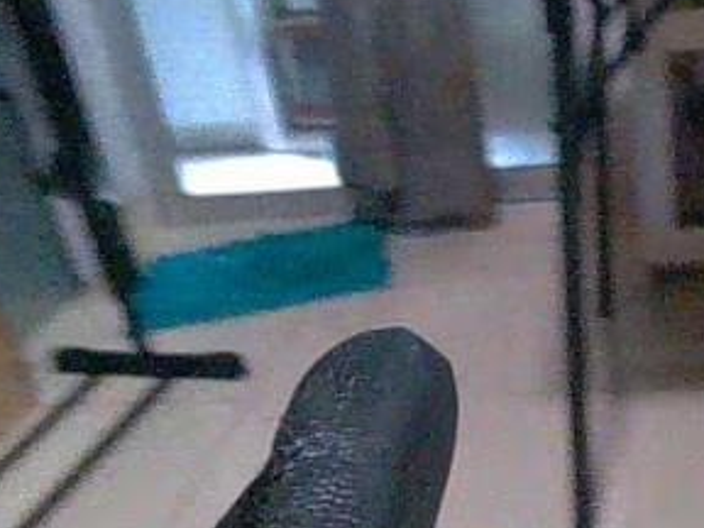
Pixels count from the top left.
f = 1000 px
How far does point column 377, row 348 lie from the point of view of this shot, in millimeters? Approx. 99 mm.
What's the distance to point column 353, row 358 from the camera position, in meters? Approx. 0.097 m.
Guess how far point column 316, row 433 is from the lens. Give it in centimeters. Approx. 7.8 cm.
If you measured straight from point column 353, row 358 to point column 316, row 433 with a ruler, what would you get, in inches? Approx. 0.8 in.
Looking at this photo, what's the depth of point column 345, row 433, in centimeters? Approx. 7.7 cm.
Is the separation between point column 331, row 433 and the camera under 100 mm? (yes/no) Yes.
